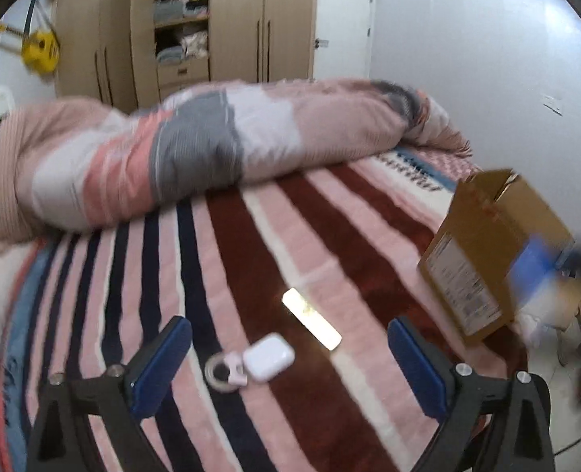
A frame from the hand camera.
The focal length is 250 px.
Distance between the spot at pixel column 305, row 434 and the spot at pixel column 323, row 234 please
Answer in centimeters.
Approximately 29.5 cm.
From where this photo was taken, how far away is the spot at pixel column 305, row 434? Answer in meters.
Approximately 0.189 m.
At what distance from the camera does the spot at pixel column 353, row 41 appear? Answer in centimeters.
Approximately 214.7 cm.
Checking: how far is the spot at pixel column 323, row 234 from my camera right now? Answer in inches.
Approximately 15.8 in.
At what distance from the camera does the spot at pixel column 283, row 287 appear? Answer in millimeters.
Approximately 323 mm.
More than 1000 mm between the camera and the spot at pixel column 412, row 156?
No.
